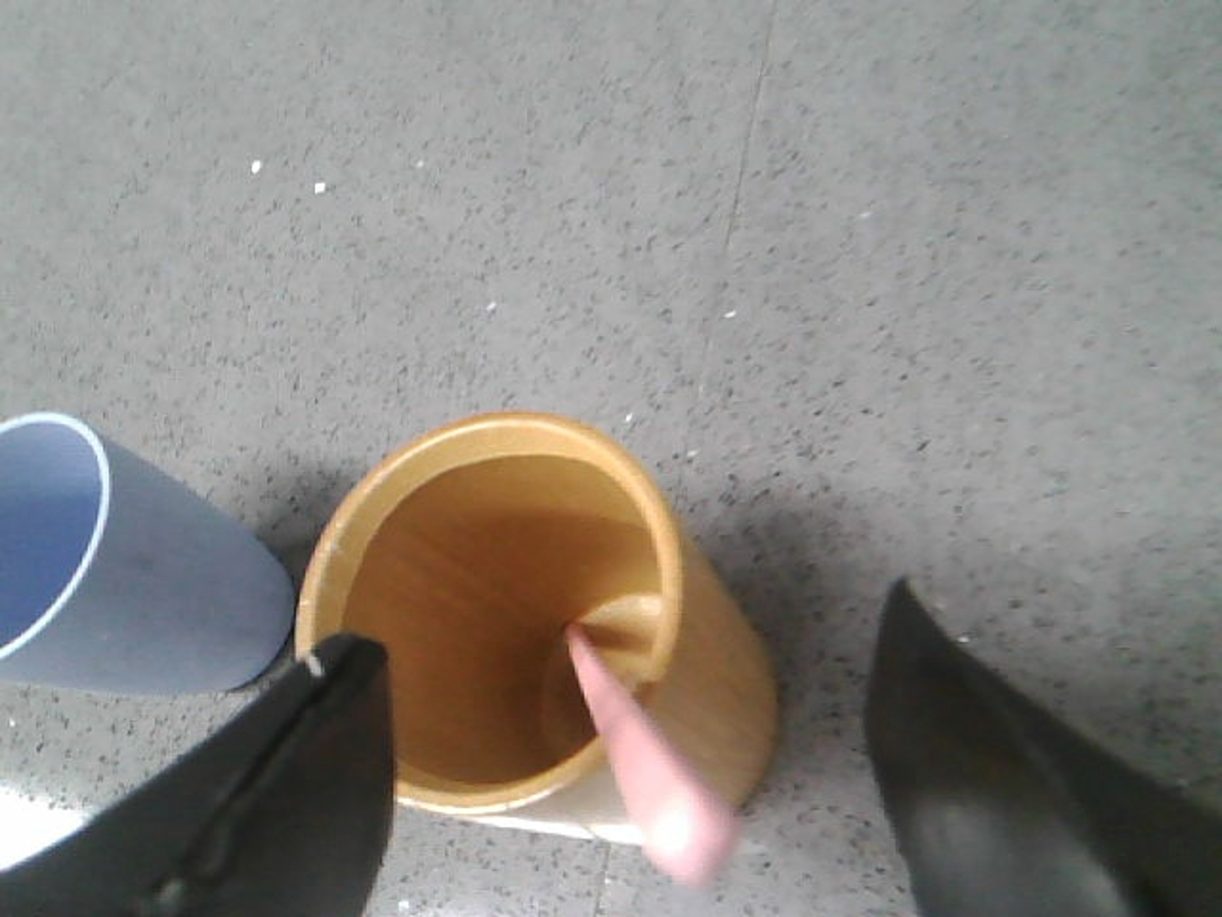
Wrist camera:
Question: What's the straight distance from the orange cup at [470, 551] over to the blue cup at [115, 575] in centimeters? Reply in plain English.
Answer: That's roughly 10.4 centimeters.

